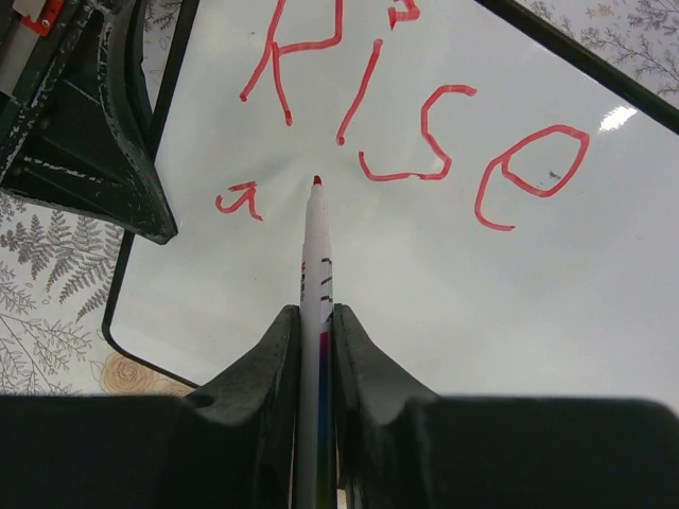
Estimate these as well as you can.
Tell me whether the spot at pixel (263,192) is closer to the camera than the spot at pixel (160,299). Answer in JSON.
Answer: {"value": true}
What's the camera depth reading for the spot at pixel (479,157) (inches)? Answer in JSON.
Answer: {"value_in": 7.2}
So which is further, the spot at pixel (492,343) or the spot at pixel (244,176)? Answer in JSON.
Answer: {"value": "spot at pixel (492,343)"}
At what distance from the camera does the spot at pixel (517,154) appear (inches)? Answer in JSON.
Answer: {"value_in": 7.1}
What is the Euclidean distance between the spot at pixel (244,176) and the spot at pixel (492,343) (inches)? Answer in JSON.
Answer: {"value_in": 6.1}
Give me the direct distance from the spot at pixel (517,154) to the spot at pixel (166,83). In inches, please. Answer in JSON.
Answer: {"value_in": 5.6}
